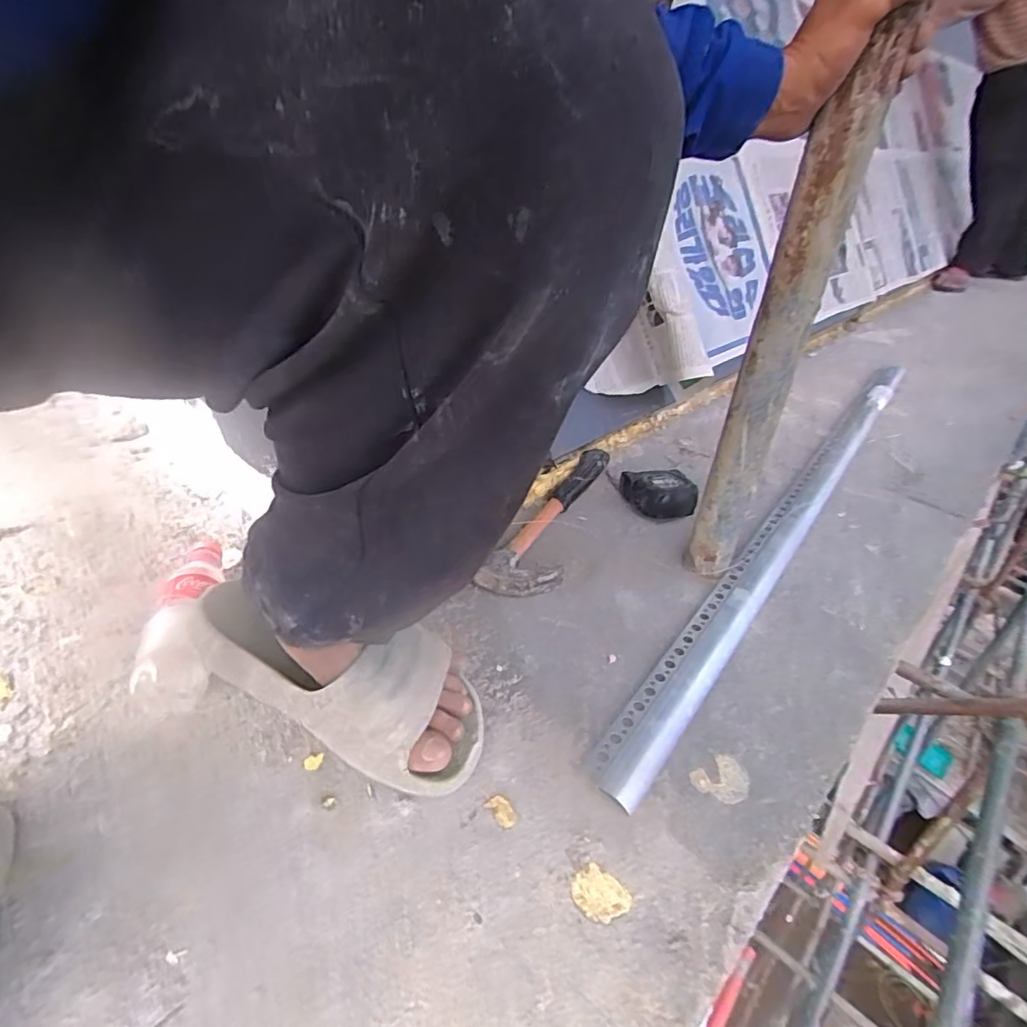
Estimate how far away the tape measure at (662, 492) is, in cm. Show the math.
Edge pixels: (620, 494), (698, 490)
Physical size ≈ 10.2 cm
Size in the image = √((698 − 620)² + (494 − 490)²) = 78 px
Focal length ≈ 580 px
Distance = focal length × physical size ÷ size in the image = 580 × 10.2 ÷ 78 = 75.8 cm
